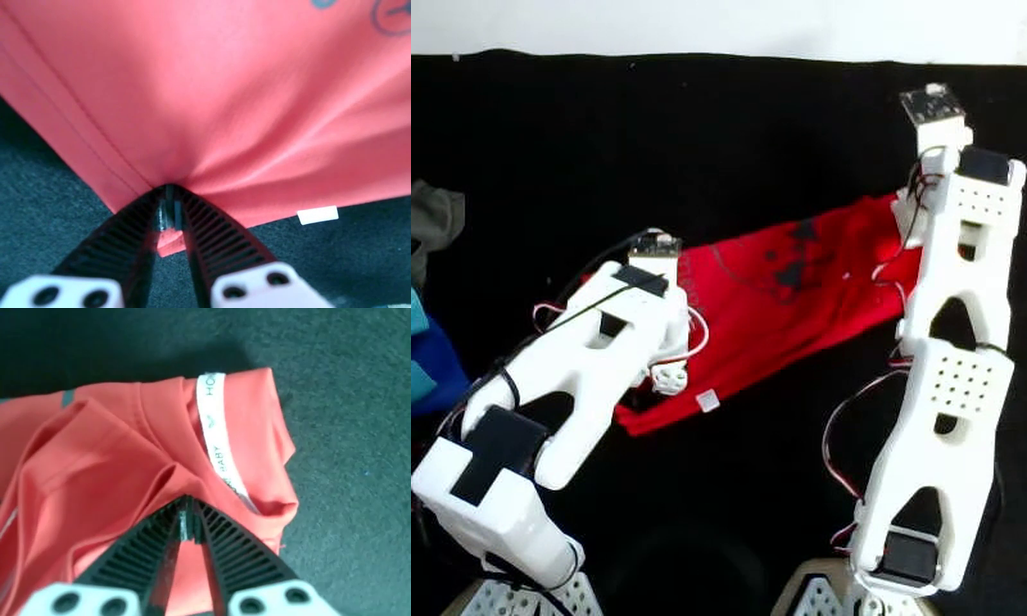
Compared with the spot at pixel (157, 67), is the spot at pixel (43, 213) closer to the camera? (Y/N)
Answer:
N
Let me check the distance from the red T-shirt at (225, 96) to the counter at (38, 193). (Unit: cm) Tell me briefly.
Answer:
My estimate is 10.9 centimeters.
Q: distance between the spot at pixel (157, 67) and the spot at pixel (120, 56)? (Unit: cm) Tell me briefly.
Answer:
They're about 1.4 centimeters apart.
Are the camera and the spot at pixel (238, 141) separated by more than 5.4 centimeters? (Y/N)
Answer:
Y
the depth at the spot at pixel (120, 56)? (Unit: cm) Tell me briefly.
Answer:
Roughly 10.9 centimeters.
